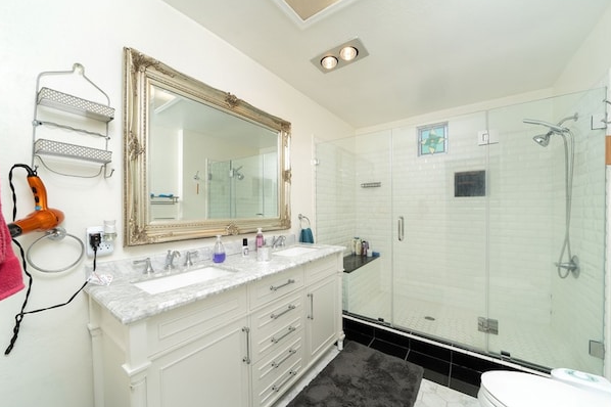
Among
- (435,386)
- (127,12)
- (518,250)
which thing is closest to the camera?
(127,12)

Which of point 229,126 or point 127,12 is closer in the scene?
point 127,12

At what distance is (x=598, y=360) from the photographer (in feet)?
4.55

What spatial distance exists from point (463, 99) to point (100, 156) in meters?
3.25

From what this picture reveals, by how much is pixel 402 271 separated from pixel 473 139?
1.64 meters

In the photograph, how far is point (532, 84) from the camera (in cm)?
222

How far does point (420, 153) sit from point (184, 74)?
8.18 feet

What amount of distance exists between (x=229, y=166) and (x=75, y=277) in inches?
41.4

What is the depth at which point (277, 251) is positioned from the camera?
6.60 ft

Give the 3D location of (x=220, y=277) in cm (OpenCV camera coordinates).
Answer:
(-44, 39, 119)

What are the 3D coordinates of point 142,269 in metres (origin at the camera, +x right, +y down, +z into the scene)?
(-0.88, 0.36, 1.25)

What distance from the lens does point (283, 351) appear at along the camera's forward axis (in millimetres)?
1395

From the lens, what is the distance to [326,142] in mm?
2761

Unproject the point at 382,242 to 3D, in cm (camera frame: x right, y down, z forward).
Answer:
(97, 50, 284)

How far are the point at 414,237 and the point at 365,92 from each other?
175cm

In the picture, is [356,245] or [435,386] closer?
[435,386]

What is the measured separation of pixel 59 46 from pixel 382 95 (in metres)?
2.45

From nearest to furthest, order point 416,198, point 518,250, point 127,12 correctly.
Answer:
point 127,12 < point 518,250 < point 416,198

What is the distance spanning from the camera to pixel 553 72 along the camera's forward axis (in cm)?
201

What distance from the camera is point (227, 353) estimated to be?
1.09 m

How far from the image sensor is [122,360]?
0.89 m

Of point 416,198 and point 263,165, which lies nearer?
point 263,165

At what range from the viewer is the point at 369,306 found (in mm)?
2480
